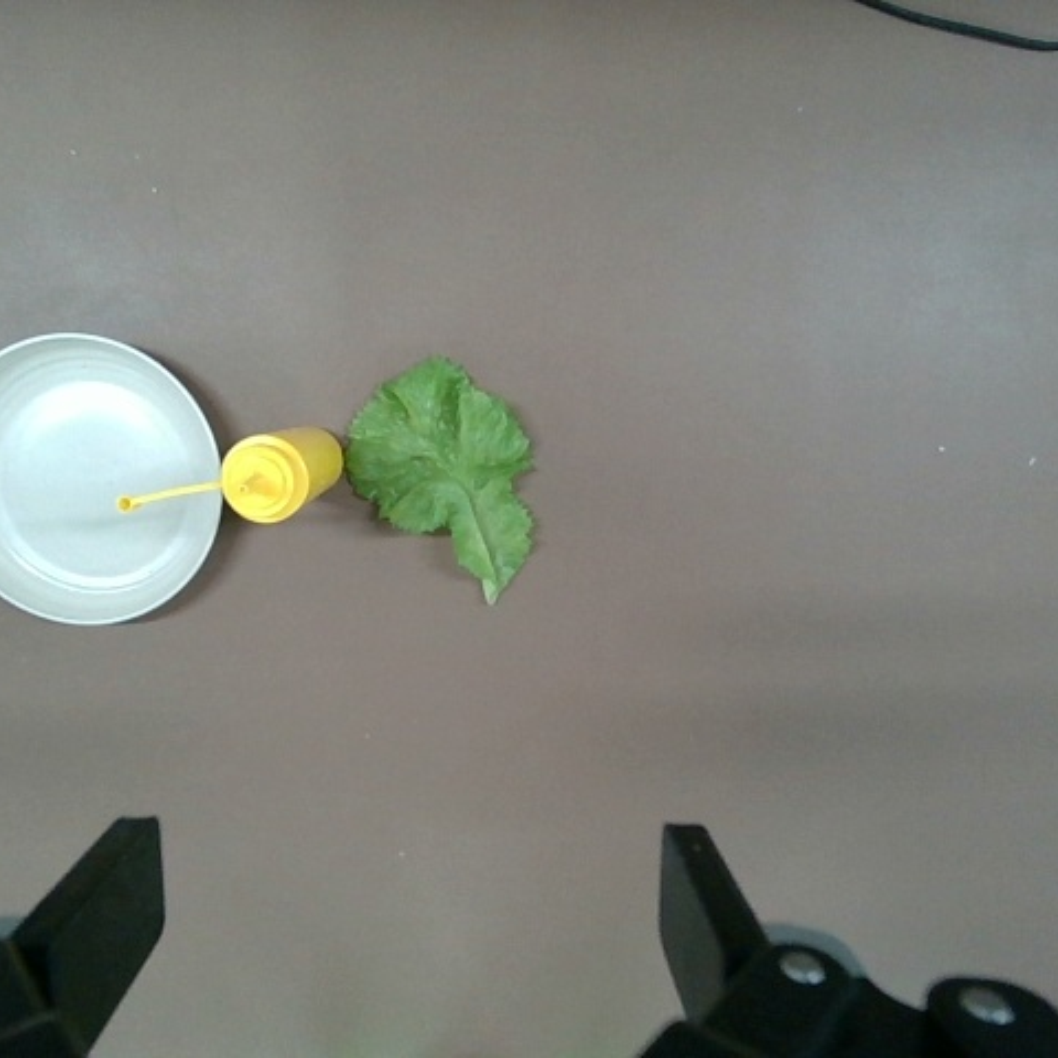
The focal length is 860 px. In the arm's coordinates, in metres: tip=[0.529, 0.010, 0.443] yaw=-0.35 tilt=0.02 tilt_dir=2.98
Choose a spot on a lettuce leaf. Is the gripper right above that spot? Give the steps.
Lettuce leaf: at (450, 468)
Spot straight below the gripper: (464, 545)
Gap right in the image ≈ -0.009 m
Gap up in the image ≈ 0.052 m
Image right, in the arm's axes = (cos(yaw), sin(yaw)) = (cos(-0.35), sin(-0.35)) = (0.939, -0.343)
Image up, in the arm's axes = (-sin(yaw), cos(yaw)) = (0.343, 0.939)
Move = gap right × image right + gap up × image up = -0.009 × (0.939, -0.343) + 0.052 × (0.343, 0.939) = (0.009, 0.052) m
Goal = tip + move = (0.529, 0.010) + (0.009, 0.052) = (0.538, 0.062) m
Distance to move = √(0.009² + 0.052²) = 0.053 m
Lined up (within 0.02 m)? 0.053 ≥ 0.02, so no
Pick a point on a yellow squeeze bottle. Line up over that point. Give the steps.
Yellow squeeze bottle: at (278, 477)
Spot straight below the gripper: (464, 545)
Gap right in the image ≈ -0.095 m
Gap up in the image ≈ 0.055 m
Image right, in the arm's axes = (cos(yaw), sin(yaw)) = (cos(-0.35), sin(-0.35)) = (0.939, -0.343)
Image up, in the arm's axes = (-sin(yaw), cos(yaw)) = (0.343, 0.939)
Move = gap right × image right + gap up × image up = -0.095 × (0.939, -0.343) + 0.055 × (0.343, 0.939) = (-0.070, 0.084) m
Goal = tip + move = (0.529, 0.010) + (-0.070, 0.084) = (0.459, 0.094) m
Distance to move = √((-0.070)² + 0.084²) = 0.109 m
Lined up already (within 0.02 m)? 0.109 ≥ 0.02, so no
